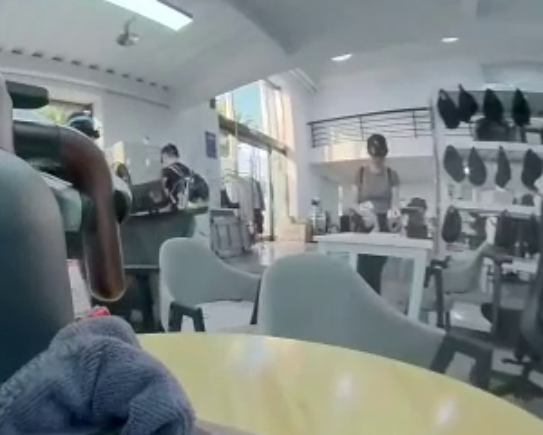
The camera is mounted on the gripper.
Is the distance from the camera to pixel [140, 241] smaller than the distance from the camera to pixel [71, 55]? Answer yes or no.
yes

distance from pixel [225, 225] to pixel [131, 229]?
3.09 m

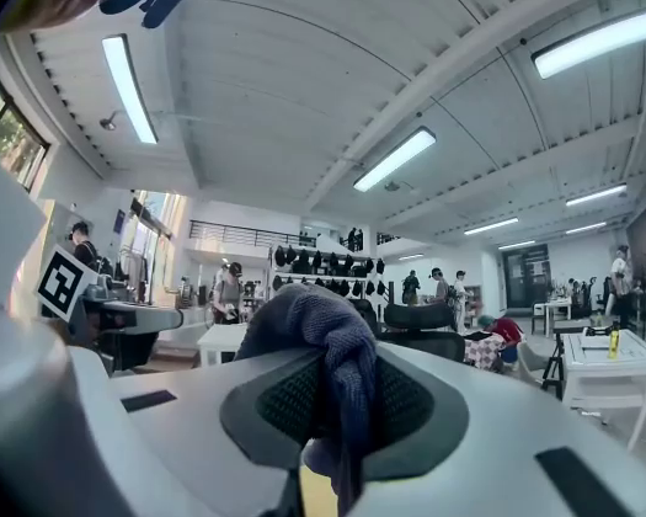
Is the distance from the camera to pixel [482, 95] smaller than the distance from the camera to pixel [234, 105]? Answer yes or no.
yes

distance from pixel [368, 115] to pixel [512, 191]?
2.95 m

